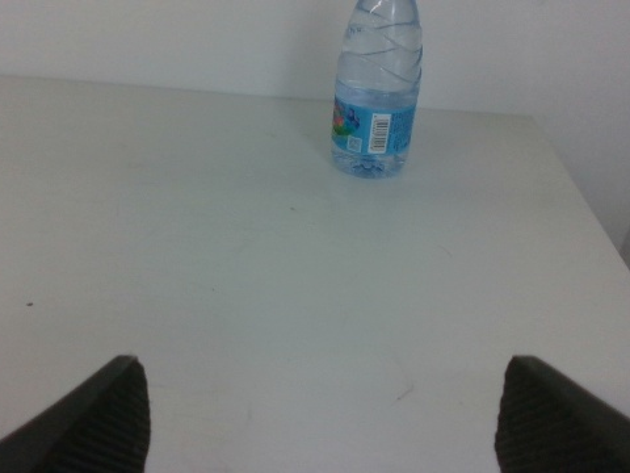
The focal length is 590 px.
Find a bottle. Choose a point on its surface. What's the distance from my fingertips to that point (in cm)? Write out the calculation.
Where the fingertips would meet: pixel (324, 399), depth ≈ 11.9 cm
Bottle: pixel (379, 71), depth ≈ 43.8 cm
Ahead = object depth − fingertip depth = 43.8 − 11.9 = 31.9 cm
Right of the fingertips ≈ 6.0 cm
Down from the fingertips ≈ -15.6 cm
Total distance = √(ahead² + right² + down²) = √(31.9² + 6.0² + (-15.6)²) = 36.0 cm
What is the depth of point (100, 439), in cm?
9.5
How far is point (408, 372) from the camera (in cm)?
30.4
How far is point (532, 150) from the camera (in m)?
0.55
